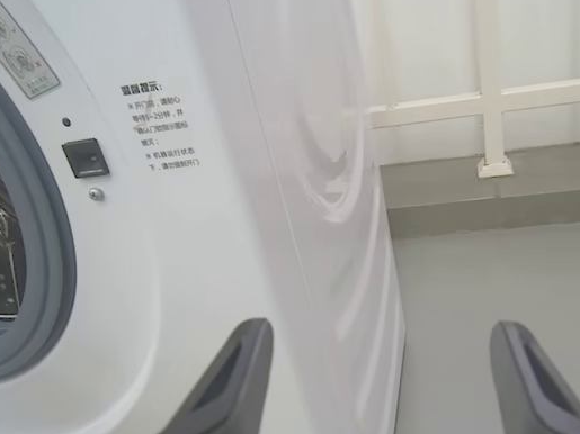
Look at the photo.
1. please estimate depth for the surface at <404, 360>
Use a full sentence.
In this image, the depth of the surface at <404, 360> is roughly 80.9 centimetres.
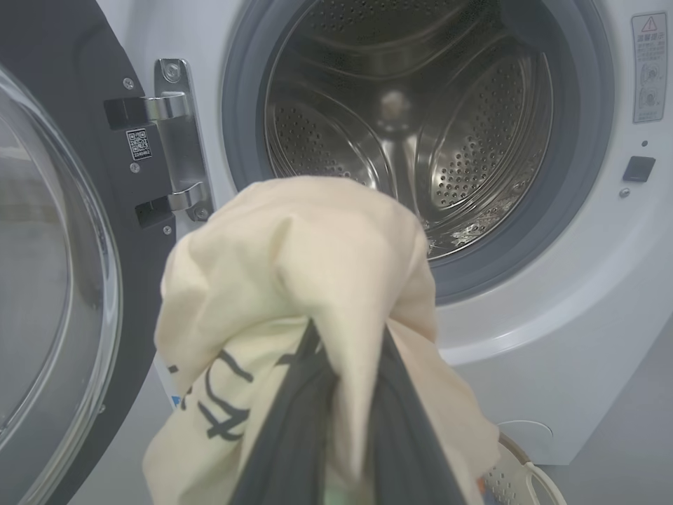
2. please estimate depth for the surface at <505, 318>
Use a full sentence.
In this image, the depth of the surface at <505, 318> is roughly 37.4 centimetres.
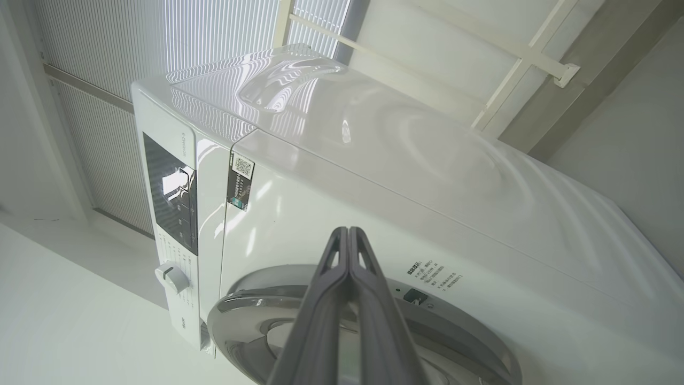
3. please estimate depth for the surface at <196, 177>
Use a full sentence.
In this image, the depth of the surface at <196, 177> is roughly 27.8 centimetres.
